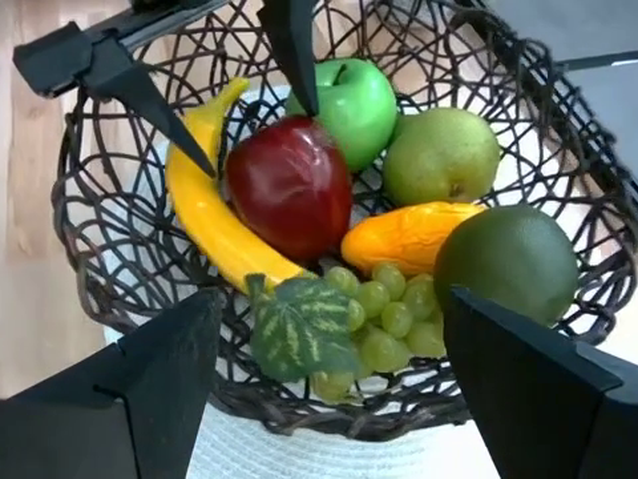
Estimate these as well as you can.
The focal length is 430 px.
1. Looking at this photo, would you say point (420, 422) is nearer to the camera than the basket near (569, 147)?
Yes
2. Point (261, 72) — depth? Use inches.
15.2 inches
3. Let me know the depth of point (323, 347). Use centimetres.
20.2 centimetres
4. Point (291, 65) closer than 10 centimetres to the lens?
No
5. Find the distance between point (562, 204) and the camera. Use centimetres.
37.4 centimetres
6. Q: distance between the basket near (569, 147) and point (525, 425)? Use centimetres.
40.4 centimetres
